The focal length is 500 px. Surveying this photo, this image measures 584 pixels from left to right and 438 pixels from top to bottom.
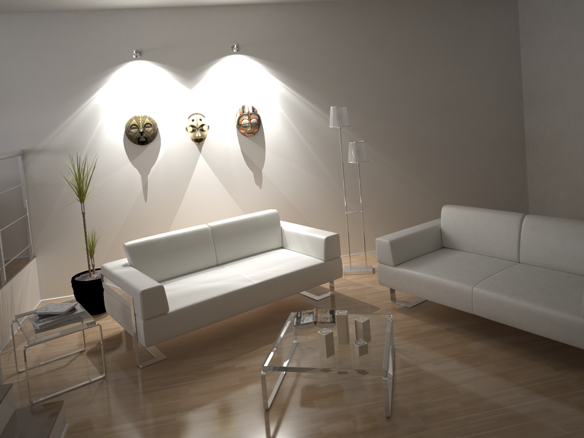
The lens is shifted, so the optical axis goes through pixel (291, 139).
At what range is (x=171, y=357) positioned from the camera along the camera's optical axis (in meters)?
3.53

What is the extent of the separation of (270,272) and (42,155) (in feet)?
8.51

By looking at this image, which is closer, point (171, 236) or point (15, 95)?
point (171, 236)

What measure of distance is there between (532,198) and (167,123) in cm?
429

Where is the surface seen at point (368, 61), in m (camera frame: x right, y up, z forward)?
(0.84, 0.86, 5.51)

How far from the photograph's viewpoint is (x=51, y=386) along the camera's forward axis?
327cm

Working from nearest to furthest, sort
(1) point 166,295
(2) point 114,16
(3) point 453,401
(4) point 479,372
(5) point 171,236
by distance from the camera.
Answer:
(3) point 453,401
(4) point 479,372
(1) point 166,295
(5) point 171,236
(2) point 114,16

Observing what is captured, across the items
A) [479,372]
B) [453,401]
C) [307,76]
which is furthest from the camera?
[307,76]

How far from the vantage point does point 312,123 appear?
5411mm

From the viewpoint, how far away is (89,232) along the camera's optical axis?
499cm

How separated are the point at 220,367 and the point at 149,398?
497 mm

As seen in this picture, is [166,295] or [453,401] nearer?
[453,401]

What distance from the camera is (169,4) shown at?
16.1ft

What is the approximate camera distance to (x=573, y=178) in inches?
207

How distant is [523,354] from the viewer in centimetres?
319

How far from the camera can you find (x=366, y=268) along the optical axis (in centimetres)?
498

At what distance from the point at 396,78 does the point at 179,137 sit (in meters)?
2.45

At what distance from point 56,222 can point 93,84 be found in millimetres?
1404

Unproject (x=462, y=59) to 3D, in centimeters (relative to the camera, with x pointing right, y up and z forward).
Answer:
(196, 92, 574)

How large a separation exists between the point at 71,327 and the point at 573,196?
4.90m

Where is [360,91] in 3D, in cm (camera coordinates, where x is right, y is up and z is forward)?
(76, 52, 551)

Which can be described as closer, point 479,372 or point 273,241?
point 479,372

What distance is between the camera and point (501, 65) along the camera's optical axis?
5846 millimetres
